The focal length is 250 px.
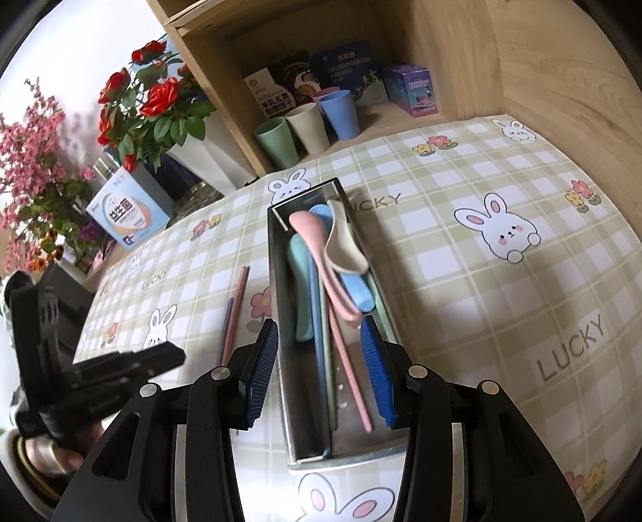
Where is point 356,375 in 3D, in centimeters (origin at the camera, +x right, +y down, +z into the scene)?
(3.2, 8.7, 18.4)

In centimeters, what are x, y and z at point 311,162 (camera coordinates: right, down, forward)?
(-0.9, -19.4, 43.2)

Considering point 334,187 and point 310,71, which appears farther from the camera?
point 310,71

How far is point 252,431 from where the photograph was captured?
0.181 meters

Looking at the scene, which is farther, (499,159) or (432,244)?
(499,159)

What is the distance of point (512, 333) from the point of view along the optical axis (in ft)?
0.483

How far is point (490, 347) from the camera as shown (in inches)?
5.91

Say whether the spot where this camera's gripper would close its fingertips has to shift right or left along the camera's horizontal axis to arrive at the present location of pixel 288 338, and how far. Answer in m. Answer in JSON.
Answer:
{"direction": "left", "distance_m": 0.024}

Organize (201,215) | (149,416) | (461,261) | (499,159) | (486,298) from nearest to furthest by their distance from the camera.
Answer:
1. (149,416)
2. (486,298)
3. (461,261)
4. (499,159)
5. (201,215)

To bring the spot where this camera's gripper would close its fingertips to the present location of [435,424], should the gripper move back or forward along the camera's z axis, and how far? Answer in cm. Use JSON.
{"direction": "back", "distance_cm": 7.6}

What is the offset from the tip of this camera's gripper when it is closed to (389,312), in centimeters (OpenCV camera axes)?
(4.9, -0.5, 3.3)

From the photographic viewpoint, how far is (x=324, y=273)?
23.6 centimetres

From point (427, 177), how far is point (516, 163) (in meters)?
0.148

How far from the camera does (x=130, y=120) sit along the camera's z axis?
0.956 ft

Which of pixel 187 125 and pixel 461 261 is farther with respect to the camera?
pixel 187 125

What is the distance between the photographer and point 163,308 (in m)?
0.343

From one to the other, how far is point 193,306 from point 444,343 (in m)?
0.310

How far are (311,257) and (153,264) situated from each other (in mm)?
408

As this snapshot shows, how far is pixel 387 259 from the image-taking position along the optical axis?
240 mm

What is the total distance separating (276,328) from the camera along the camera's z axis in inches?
4.67

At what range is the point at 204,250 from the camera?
0.391 m

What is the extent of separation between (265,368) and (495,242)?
0.234m

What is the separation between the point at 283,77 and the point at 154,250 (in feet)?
1.711

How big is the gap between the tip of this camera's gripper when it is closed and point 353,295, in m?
0.092

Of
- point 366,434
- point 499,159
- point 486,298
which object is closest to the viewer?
point 366,434

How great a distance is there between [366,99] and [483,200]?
0.529 m

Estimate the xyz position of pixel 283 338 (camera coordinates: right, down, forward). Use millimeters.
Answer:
(-26, 57, 191)
